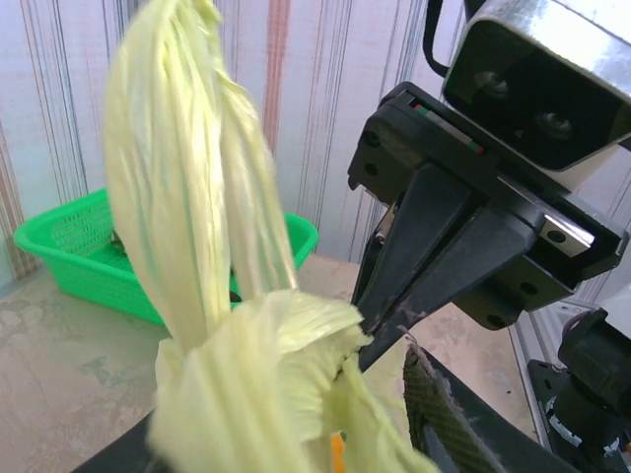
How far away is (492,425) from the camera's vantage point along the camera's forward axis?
0.064 m

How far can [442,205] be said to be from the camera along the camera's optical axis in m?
0.129

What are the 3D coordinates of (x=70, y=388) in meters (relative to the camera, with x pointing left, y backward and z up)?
(0.261, -0.412, -0.168)

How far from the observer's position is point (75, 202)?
59.0 centimetres

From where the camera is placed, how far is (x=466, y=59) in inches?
3.81

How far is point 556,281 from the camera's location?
142 mm

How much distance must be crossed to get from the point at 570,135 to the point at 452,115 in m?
0.053

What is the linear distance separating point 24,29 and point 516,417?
807mm

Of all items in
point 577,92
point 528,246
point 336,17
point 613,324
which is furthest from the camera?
point 336,17

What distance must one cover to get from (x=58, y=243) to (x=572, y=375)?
69.0 cm

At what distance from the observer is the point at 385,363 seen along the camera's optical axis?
50.6cm

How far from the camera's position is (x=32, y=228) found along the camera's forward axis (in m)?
0.512

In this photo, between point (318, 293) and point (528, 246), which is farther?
point (318, 293)

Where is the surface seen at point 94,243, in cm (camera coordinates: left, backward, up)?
(35.2, -61.7, -1.6)

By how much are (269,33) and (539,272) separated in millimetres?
644

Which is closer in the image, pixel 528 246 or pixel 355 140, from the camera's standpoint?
pixel 528 246

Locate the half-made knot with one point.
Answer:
[276, 326]

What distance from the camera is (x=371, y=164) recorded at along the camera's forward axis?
0.530 feet
